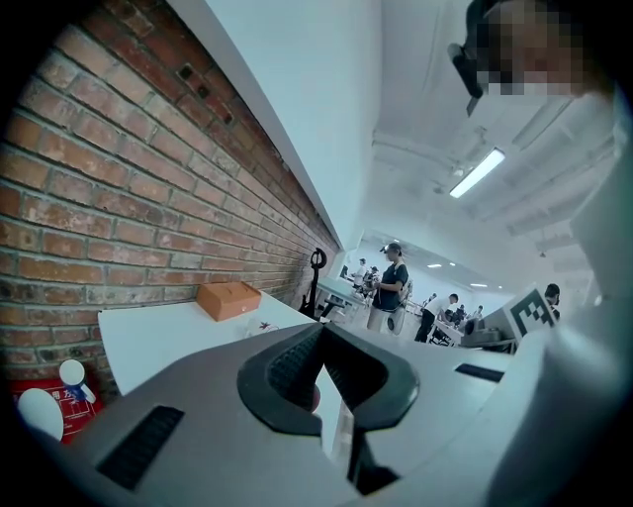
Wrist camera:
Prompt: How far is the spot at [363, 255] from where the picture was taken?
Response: It's about 440 centimeters away.

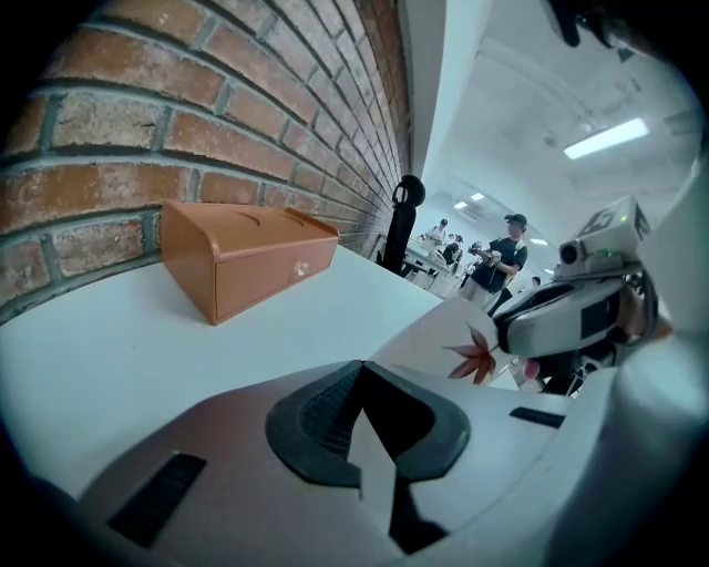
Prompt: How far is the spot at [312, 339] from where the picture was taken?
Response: It's about 17 centimeters away.

